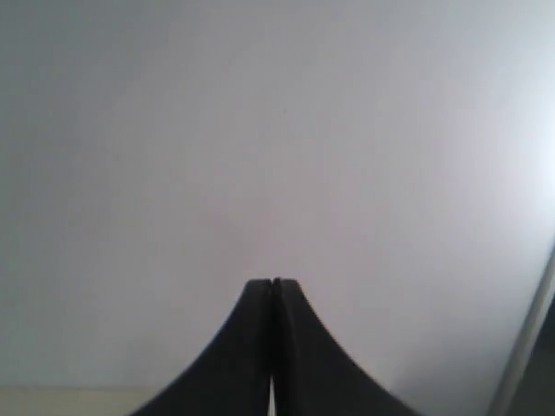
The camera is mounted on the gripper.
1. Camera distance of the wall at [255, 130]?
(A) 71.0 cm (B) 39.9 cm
A
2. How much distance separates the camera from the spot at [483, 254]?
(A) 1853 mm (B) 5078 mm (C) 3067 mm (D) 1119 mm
D
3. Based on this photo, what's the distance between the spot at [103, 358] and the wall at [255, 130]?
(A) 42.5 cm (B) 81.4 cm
A
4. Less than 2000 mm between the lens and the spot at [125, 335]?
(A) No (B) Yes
B
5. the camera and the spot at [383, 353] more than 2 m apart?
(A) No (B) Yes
A
